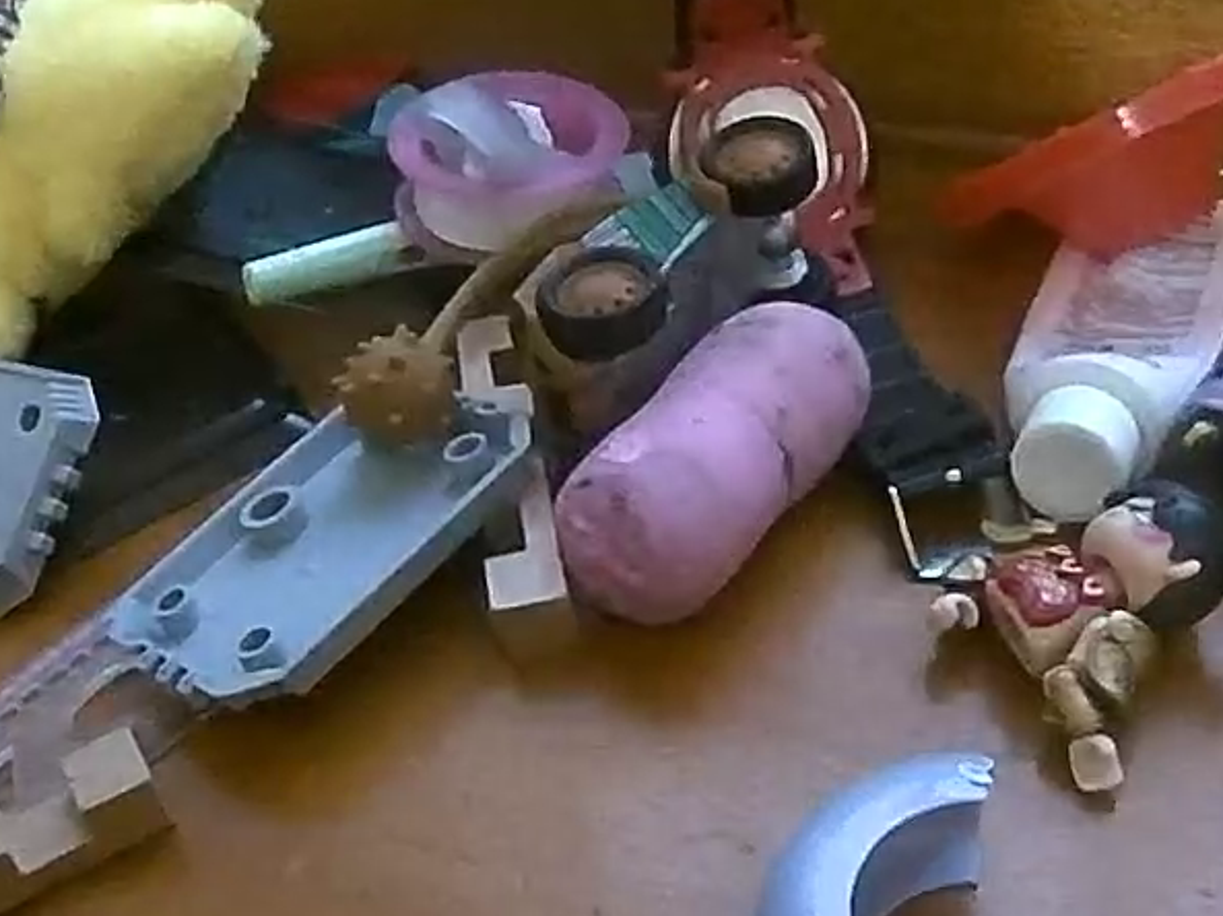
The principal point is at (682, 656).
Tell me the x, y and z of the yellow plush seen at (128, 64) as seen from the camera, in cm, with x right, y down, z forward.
[-10.7, -11.0, 24.6]
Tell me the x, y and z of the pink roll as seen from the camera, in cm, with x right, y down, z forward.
[-0.7, -2.5, 21.2]
